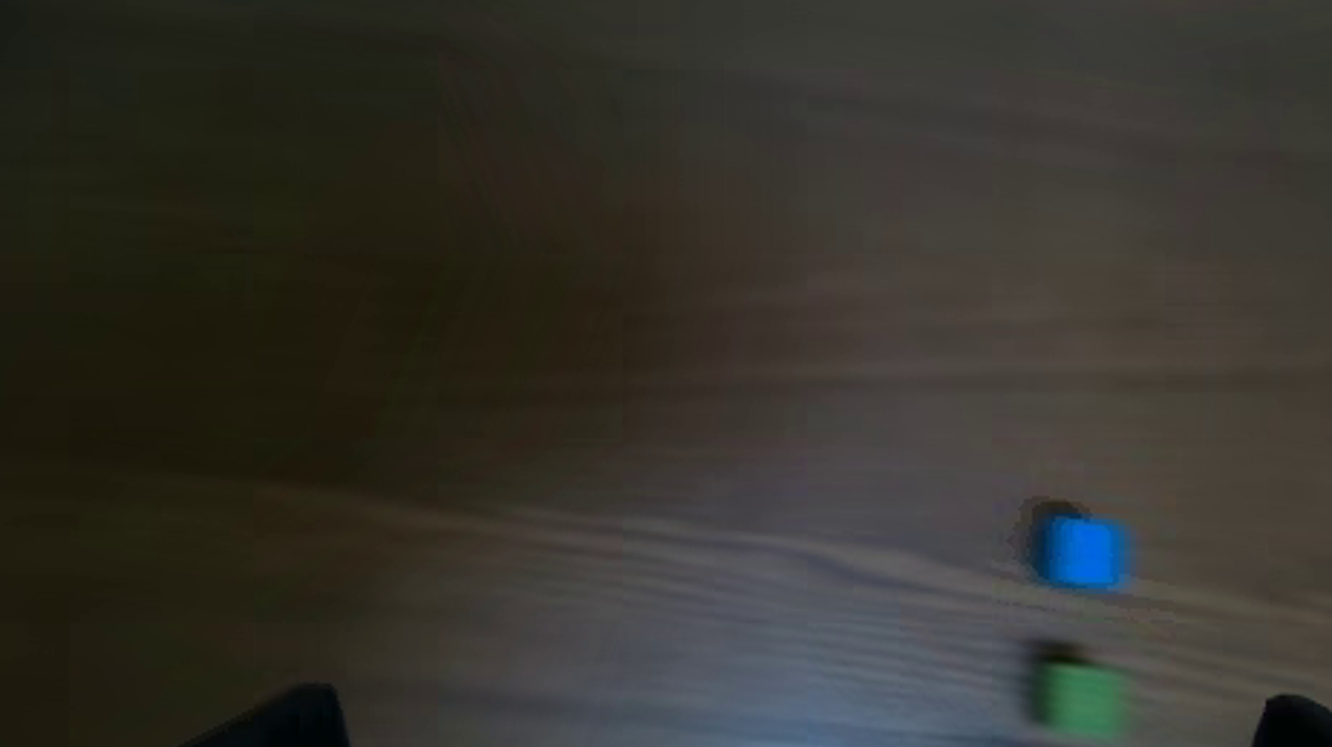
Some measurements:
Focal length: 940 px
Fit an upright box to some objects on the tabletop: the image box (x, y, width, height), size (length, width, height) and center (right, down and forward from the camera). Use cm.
- blue cube: [1044, 516, 83, 75], [2.9, 2.8, 2.5], [17.7, 7.9, 38.4] cm

